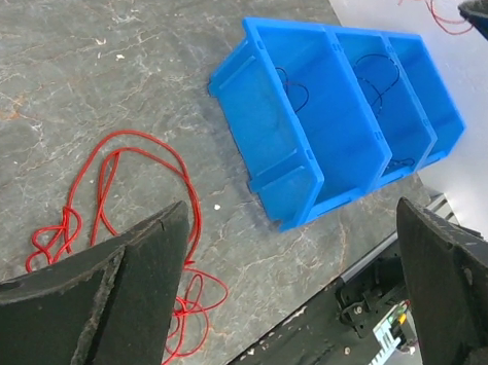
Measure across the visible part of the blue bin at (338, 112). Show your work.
True span ≈ 24.5 cm
Edge pixels: (293, 21), (373, 189)
Span in the image = √((373 − 293)² + (189 − 21)²) = 186 px
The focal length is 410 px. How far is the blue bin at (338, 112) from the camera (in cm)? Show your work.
Depth = focal length × true span ÷ span in the image = 410 × 24.5 ÷ 186 = 54.0 cm
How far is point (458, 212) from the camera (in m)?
0.823
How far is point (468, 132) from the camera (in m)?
0.771
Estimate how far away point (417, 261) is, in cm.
12.4
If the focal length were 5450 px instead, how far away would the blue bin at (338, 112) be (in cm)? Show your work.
Depth = focal length × true span ÷ span in the image = 5450 × 24.5 ÷ 186 = 717.9 cm
